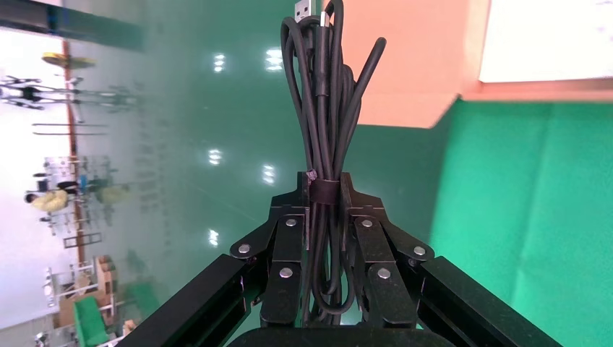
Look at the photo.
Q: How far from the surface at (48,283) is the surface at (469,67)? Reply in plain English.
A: The vector from the surface at (469,67) to the surface at (48,283) has a length of 183.1 in.
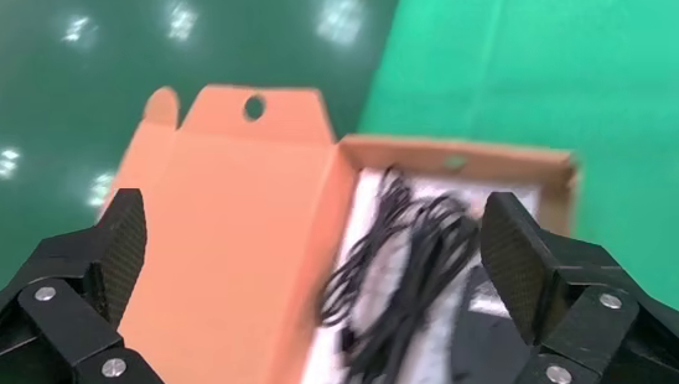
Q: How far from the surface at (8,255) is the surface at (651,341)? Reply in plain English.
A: The vector from the surface at (651,341) to the surface at (8,255) has a length of 24.9 in.
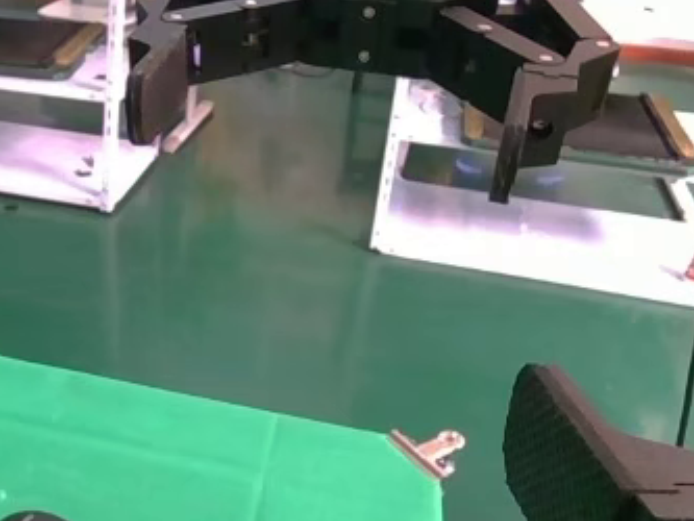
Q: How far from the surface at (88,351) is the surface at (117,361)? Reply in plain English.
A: The vector from the surface at (117,361) to the surface at (88,351) has a length of 3.0 in.
